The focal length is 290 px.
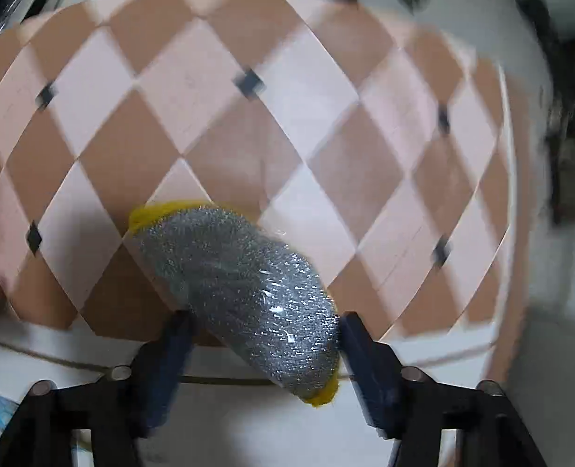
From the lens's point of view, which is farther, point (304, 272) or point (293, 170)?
point (293, 170)

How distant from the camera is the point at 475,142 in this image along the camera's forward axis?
15.3 centimetres

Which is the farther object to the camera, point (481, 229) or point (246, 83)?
point (481, 229)

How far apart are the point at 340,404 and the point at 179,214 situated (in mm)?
142

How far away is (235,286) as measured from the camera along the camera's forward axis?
0.103 m

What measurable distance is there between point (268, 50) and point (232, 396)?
185 mm

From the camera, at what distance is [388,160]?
0.467 feet

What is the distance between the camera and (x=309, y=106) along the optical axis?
0.434ft

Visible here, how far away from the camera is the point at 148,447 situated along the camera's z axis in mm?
132

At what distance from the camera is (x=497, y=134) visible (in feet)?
0.516

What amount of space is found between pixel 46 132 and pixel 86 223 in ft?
0.194

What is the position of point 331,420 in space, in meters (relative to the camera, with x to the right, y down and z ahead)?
(0.030, 0.116, 0.151)

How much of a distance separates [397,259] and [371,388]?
0.285 ft

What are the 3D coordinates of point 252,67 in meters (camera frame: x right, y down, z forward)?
(-0.016, -0.082, 0.125)

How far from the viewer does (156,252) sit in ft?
0.346

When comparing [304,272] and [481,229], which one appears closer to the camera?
[304,272]

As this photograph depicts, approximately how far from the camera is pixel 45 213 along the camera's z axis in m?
0.112

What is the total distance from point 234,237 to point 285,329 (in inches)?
1.57

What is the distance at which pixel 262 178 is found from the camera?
132 mm

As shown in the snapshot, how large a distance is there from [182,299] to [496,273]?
0.657 ft

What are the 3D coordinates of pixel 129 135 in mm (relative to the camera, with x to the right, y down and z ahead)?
(-75, -48, 118)
